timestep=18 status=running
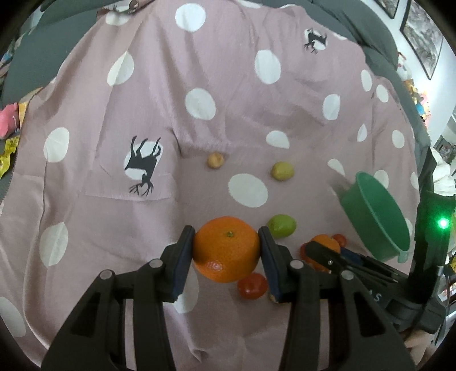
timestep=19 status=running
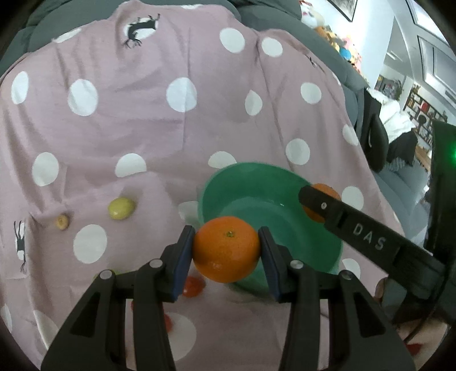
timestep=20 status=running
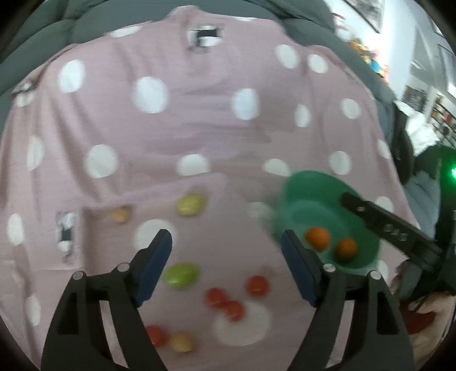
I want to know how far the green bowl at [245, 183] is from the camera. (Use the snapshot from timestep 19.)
Around 29.5 cm.
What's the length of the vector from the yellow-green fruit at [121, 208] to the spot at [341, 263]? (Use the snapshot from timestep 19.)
Around 41.7 cm.
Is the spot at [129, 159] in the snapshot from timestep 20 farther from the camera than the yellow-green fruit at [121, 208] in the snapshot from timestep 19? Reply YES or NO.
YES.
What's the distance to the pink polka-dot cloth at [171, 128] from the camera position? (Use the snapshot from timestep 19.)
Around 33.1 cm.
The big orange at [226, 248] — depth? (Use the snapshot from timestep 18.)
Around 9.6 cm.
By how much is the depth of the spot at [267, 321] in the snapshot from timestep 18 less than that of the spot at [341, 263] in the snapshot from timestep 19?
13.2 cm.
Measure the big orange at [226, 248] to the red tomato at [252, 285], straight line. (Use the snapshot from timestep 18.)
Around 9.5 cm.
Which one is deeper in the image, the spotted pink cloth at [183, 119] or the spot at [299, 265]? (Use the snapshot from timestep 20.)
The spotted pink cloth at [183, 119].
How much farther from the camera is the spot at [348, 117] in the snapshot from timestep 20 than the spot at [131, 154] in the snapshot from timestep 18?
16.2 cm.
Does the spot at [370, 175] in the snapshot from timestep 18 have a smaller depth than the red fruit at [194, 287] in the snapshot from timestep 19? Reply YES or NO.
NO.
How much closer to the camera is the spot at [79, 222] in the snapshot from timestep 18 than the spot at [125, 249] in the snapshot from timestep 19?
4.7 cm.
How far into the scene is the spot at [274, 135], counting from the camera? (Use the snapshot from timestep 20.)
Around 42.7 cm.
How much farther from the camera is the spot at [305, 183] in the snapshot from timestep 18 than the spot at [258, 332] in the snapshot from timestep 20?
16.3 cm.
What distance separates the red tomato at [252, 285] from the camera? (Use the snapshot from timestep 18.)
Around 15.9 cm.
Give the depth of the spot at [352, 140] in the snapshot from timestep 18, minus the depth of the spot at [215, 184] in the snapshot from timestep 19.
19.7 cm.
